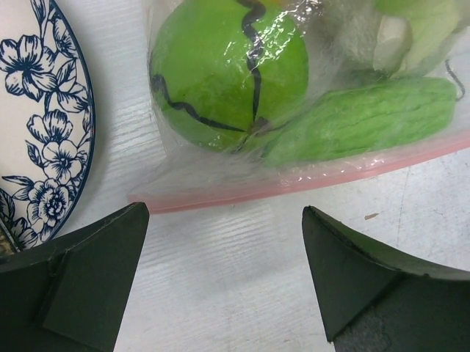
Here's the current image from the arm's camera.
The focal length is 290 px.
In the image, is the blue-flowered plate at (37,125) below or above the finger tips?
above
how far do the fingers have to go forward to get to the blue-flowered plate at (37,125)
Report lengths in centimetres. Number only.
5.1
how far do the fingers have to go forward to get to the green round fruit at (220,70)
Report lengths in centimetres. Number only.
2.9
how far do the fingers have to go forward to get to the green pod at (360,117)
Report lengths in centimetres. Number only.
5.4
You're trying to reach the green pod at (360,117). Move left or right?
right
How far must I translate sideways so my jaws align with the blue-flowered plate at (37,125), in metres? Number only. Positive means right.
-0.114
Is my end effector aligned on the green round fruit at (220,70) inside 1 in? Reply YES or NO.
NO
